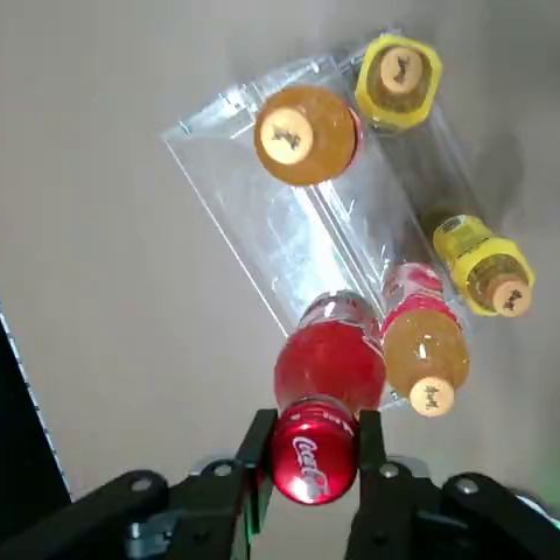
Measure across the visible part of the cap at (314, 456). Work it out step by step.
Physical size ≈ 3.0 cm
Edge pixels: (314, 399), (314, 504)
Apparent size = 504 − 399 = 105 px
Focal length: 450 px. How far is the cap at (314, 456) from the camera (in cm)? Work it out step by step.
Distance = focal length × physical size / apparent size = 450 × 3.0 / 105 = 12.9 cm
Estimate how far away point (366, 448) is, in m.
0.121
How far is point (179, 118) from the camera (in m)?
0.534
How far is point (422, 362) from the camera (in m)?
0.308
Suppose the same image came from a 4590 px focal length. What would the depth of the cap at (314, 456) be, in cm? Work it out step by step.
Distance = focal length × physical size / apparent size = 4590 × 3.0 / 105 = 131.1 cm
